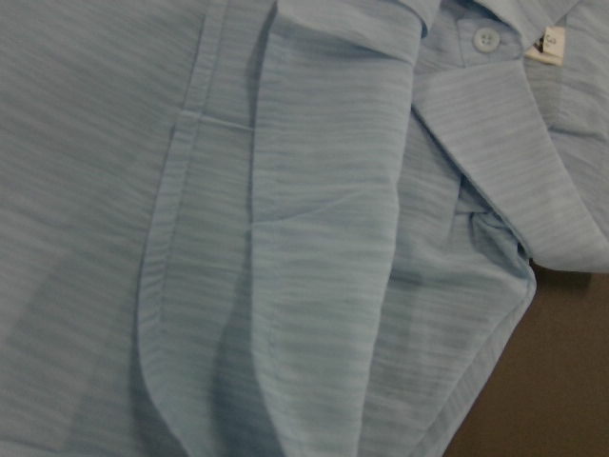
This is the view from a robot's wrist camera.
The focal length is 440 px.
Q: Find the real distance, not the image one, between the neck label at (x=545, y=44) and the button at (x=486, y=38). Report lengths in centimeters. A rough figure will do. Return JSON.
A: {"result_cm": 4}
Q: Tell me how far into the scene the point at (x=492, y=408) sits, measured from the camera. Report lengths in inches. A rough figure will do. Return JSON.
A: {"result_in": 7}
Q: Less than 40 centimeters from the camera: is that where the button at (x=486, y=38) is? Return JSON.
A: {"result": true}
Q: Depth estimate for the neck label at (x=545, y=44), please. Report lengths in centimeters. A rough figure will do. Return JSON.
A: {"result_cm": 22}
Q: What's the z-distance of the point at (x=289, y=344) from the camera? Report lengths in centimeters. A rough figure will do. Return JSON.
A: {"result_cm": 16}
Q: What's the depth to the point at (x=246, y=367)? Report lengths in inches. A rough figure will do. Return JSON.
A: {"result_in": 6}
